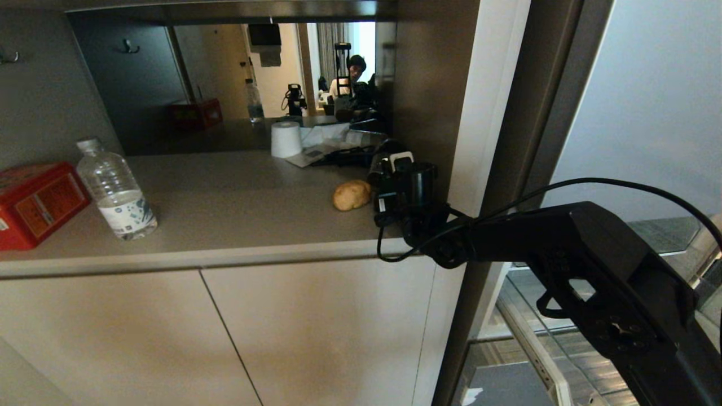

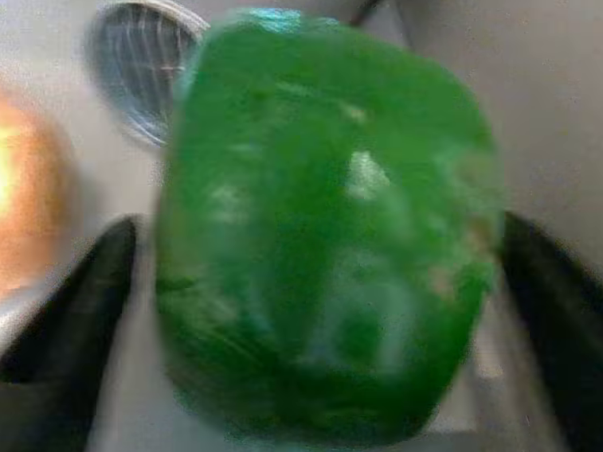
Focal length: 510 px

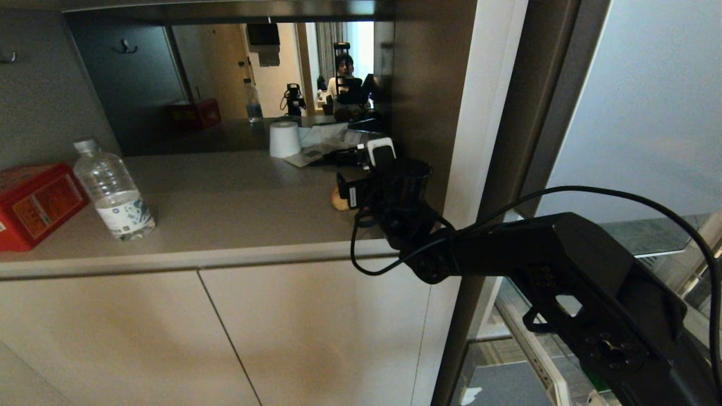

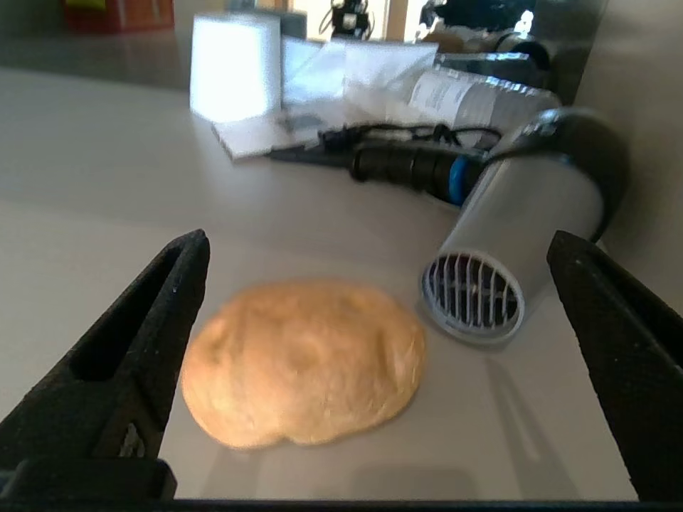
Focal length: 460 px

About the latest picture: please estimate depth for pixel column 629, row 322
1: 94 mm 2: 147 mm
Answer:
1: 94 mm
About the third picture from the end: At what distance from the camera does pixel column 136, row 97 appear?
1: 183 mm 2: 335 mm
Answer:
1: 183 mm
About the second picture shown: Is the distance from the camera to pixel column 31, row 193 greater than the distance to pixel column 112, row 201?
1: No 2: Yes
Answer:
1: No
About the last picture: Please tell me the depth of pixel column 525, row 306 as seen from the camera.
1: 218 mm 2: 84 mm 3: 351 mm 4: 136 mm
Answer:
1: 218 mm
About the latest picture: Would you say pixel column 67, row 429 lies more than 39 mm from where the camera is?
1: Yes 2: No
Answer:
1: Yes
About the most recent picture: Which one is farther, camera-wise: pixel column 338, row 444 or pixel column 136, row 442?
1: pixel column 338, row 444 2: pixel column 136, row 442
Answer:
1: pixel column 338, row 444
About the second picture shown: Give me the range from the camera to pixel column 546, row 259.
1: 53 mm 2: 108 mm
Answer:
2: 108 mm
